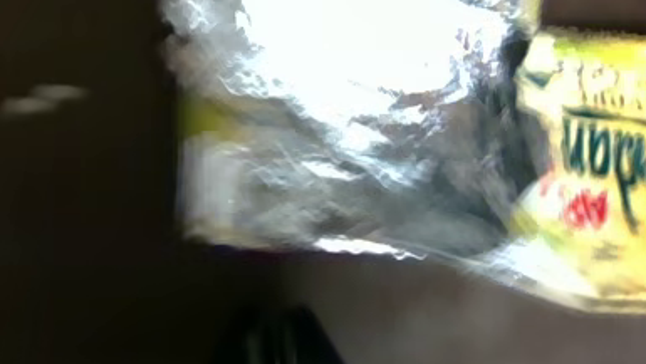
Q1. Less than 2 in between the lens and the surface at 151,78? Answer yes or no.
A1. no

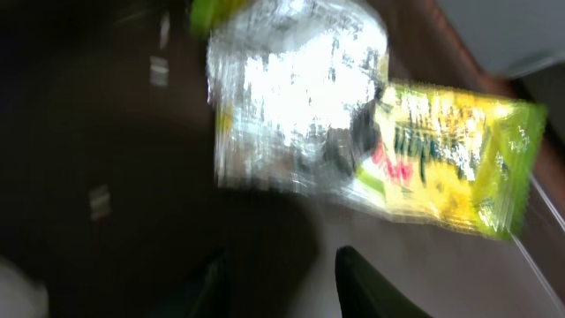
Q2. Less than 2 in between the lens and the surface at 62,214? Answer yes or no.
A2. no

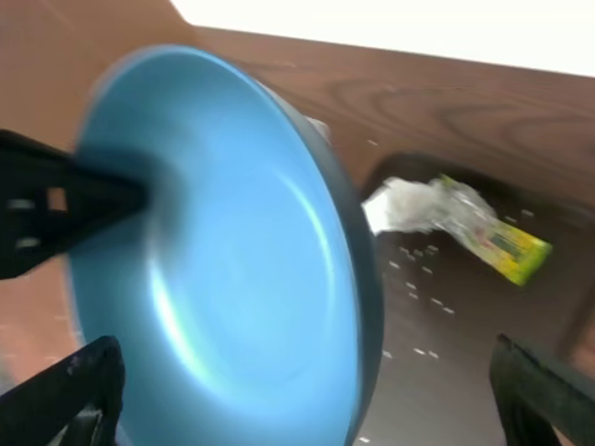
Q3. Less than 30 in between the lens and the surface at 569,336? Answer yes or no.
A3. yes

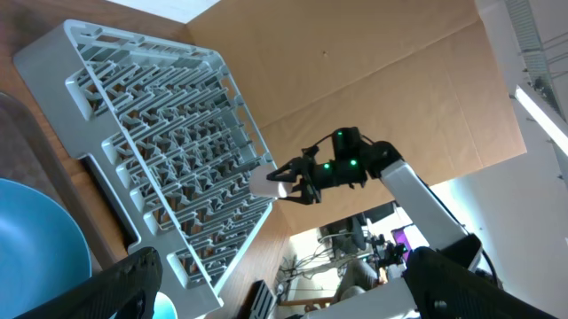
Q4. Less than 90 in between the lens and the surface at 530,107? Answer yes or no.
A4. no

